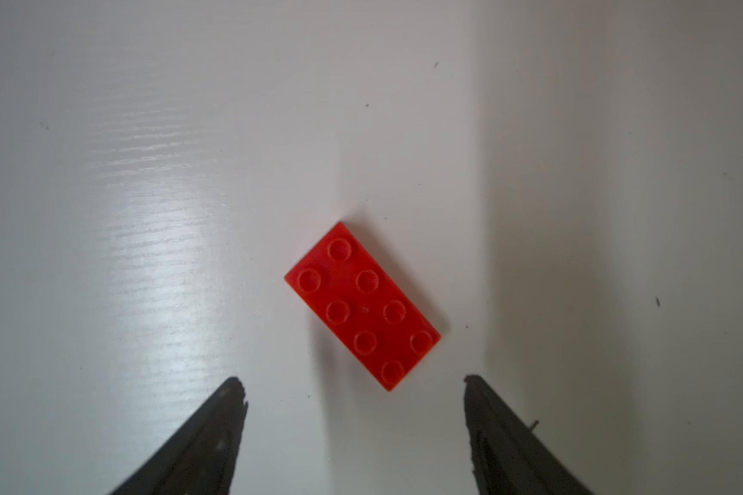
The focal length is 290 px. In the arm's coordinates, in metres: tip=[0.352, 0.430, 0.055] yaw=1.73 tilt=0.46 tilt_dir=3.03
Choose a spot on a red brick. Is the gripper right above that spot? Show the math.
Red brick: at (363, 305)
Going straight down, the gripper lands at: (338, 345)
Gap right in the picture ~ 0.009 m
Gap up in the picture ~ 0.023 m
Picture right, in the arm's axes = (cos(yaw), sin(yaw)) = (cos(1.73), sin(1.73)) = (-0.159, 0.987)
Picture up, in the arm's axes = (-sin(yaw), cos(yaw)) = (-0.987, -0.159)
Move = gap right * picture right + gap up * picture up = 0.009 * (-0.159, 0.987) + 0.023 * (-0.987, -0.159) = (-0.024, 0.005) m
Goal = tip + move = (0.352, 0.430) + (-0.024, 0.005) = (0.328, 0.435) m
Length of the move = sqrt((-0.024)**2 + 0.005**2) = 0.025 m
Lined up (within 0.02 m)? 0.025 >= 0.02, so no
